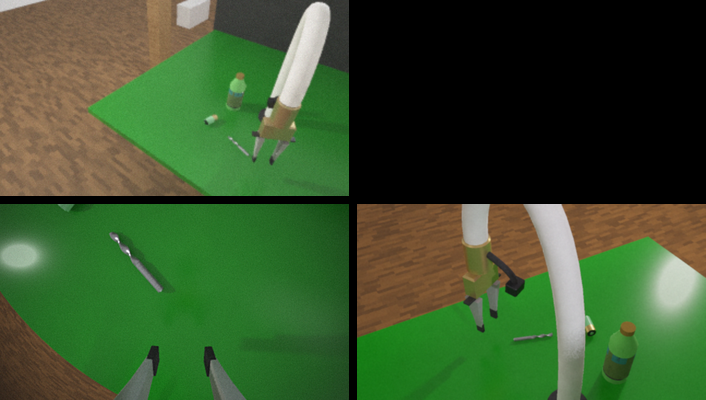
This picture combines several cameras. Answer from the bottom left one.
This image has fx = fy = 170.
To aim the arm at the drill bit, jog it 0.053m to the left and 0.089m up.
Depth-wise, along the approach, the drill bit lies in front of the fingers by 0.049m.
